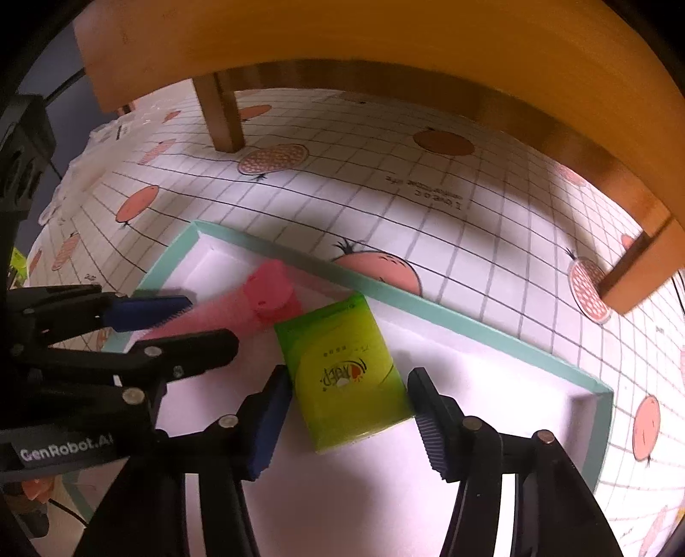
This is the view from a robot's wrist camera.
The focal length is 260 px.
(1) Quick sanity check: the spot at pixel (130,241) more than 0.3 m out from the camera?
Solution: No
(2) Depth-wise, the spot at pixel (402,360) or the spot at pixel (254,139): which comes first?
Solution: The spot at pixel (402,360)
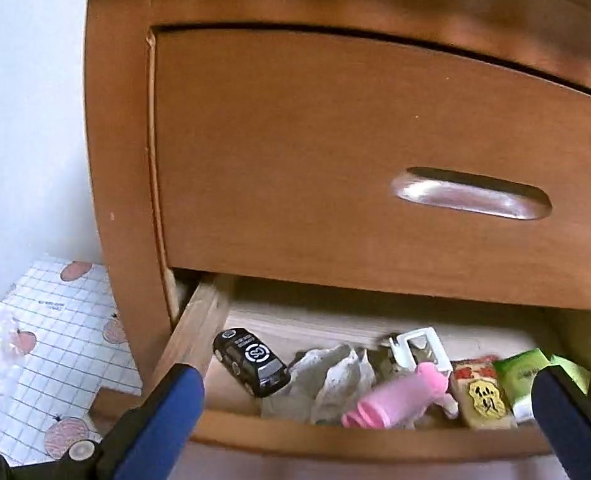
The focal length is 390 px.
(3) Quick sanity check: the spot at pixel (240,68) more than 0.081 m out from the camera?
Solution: Yes
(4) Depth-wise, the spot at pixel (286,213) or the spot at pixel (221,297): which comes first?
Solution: The spot at pixel (286,213)
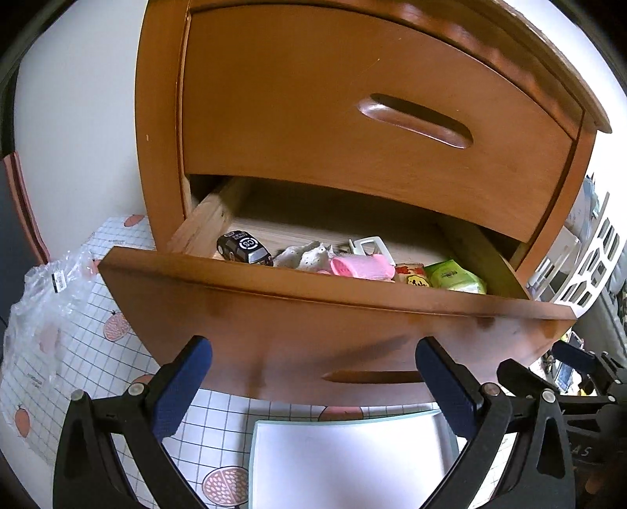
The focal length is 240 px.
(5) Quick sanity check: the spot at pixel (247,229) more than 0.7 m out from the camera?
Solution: No
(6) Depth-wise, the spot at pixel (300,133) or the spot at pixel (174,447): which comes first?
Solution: The spot at pixel (300,133)
